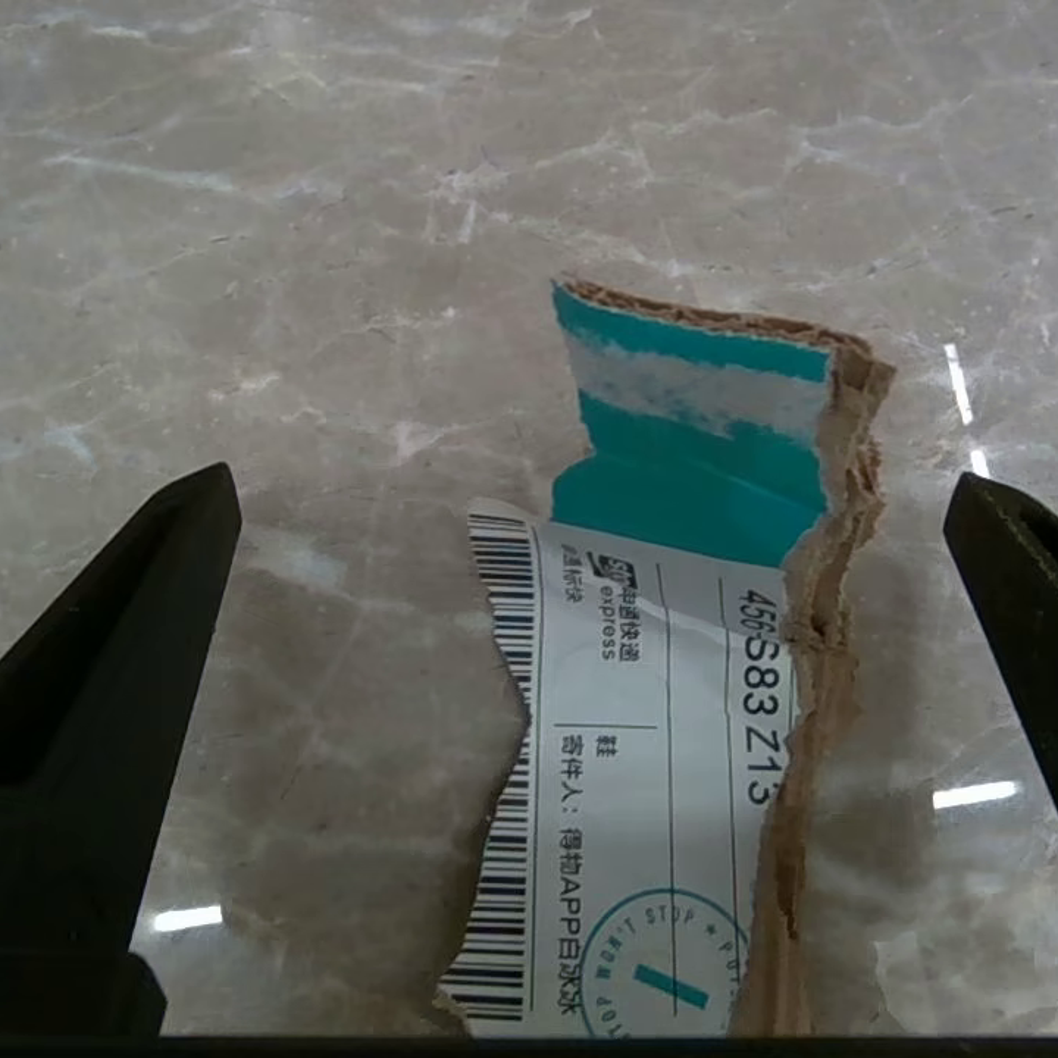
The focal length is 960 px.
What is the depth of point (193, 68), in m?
0.176
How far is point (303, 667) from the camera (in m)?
0.148
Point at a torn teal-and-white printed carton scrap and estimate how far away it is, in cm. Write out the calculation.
Pixel: (661, 707)
Opposite edges: (500, 653), (847, 703)
Size in the image = sqrt((847 - 500)^2 + (703 - 653)^2) = 351 px
Real size ≈ 5.5 cm
Distance = focal length * real size / size in the image = 960 * 5.5 / 351 = 15.0 cm
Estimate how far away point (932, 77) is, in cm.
18.1
